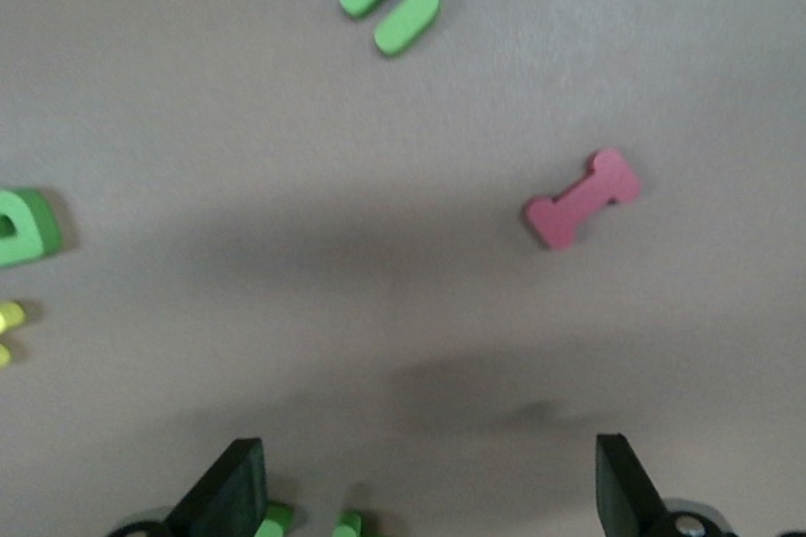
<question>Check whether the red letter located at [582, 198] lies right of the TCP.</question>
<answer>Yes.</answer>
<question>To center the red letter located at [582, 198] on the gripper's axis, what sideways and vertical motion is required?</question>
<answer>Right by 44 millimetres and up by 72 millimetres.</answer>
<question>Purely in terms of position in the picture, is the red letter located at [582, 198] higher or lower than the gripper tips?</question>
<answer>Higher.</answer>
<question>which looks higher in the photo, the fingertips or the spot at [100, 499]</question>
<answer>The fingertips.</answer>
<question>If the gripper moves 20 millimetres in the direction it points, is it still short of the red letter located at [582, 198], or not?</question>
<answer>No.</answer>
